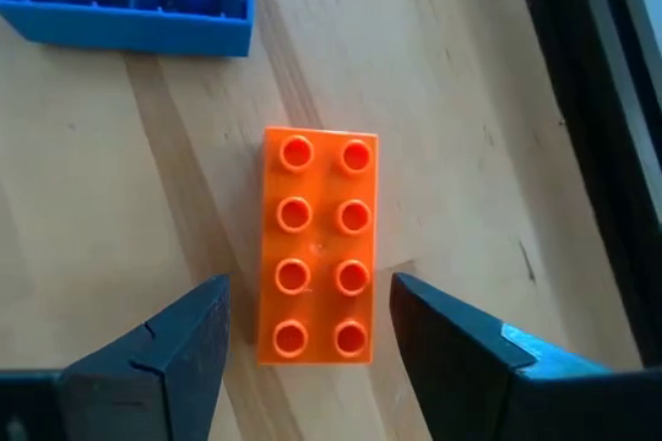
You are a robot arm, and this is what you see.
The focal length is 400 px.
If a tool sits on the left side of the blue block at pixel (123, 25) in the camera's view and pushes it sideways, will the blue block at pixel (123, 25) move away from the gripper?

no

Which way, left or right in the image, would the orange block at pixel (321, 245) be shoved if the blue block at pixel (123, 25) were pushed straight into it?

right

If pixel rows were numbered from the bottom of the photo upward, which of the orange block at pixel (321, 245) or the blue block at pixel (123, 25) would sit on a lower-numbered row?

the orange block

